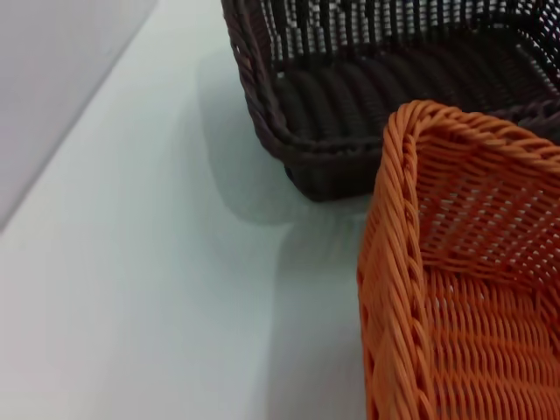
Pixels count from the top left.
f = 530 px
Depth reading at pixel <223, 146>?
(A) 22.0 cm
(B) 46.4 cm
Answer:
(B) 46.4 cm
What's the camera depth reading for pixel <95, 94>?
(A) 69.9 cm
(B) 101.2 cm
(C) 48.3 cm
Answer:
(C) 48.3 cm
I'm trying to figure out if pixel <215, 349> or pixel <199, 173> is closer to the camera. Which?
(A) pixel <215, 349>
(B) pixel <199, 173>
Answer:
(A) pixel <215, 349>
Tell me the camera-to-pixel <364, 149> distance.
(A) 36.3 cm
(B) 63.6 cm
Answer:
(A) 36.3 cm
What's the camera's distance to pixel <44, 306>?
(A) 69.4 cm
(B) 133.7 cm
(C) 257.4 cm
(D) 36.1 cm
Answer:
(D) 36.1 cm
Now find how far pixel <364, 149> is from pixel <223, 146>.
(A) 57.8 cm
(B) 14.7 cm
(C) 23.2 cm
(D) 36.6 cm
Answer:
(B) 14.7 cm
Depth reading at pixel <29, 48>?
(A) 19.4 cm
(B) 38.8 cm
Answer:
(B) 38.8 cm
